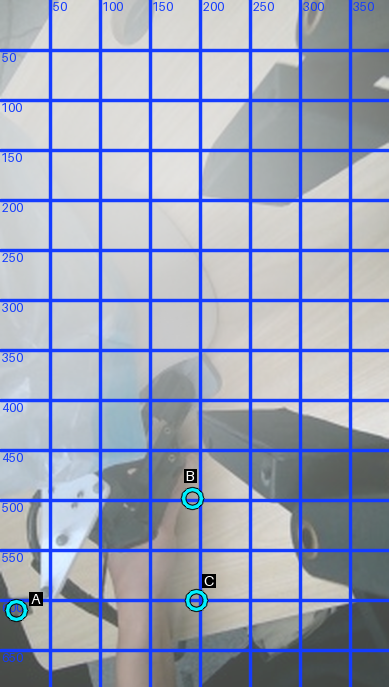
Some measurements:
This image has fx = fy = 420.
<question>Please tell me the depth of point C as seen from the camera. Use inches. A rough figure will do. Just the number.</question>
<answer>16</answer>
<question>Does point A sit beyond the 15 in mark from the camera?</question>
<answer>yep</answer>
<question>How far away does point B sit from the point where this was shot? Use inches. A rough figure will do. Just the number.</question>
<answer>15</answer>
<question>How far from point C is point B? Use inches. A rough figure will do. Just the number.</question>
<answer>4</answer>
